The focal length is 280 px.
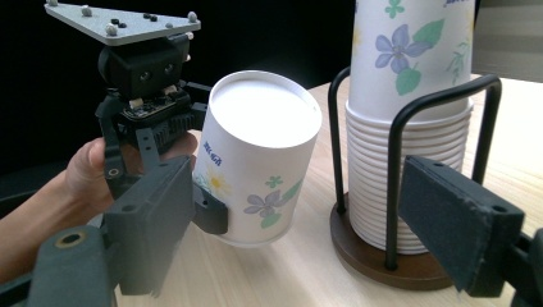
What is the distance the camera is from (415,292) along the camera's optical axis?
17.9cm

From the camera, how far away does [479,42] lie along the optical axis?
1404 millimetres

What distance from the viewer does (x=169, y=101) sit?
7.83 inches

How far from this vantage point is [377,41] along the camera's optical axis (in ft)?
0.47

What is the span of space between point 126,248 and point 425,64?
0.15 meters

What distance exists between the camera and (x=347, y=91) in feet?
1.72

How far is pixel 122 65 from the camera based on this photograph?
165 mm

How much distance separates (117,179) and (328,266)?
0.16m

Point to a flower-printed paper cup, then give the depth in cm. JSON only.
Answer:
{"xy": [256, 154], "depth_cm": 11.7}

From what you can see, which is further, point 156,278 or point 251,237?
point 251,237

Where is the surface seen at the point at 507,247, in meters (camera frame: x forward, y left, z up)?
(0.063, -0.054, -0.022)

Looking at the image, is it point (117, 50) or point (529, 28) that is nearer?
point (117, 50)

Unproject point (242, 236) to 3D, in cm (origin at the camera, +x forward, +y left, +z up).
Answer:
(15.6, 1.6, -4.7)

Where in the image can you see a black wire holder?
(393,204)

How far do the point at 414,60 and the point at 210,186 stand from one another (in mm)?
119

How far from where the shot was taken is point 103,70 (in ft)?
0.58

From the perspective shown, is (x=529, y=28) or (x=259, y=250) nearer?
(x=259, y=250)

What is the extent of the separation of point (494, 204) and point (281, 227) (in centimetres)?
11.1

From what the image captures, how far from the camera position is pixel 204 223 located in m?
0.15
